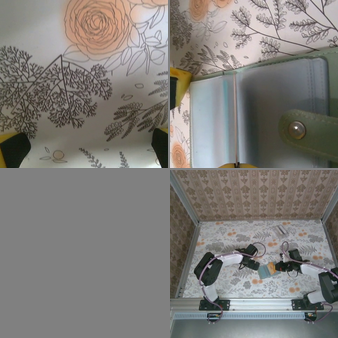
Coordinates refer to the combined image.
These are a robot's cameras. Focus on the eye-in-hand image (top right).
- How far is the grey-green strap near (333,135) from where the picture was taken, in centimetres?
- 9.2 cm from the camera.
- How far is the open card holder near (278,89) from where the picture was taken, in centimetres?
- 11.8 cm from the camera.
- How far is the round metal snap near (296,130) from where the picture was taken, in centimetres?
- 10.6 cm from the camera.
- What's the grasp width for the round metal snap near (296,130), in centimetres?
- It measures about 1.1 cm.
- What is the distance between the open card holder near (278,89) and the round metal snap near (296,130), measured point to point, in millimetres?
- 30 mm
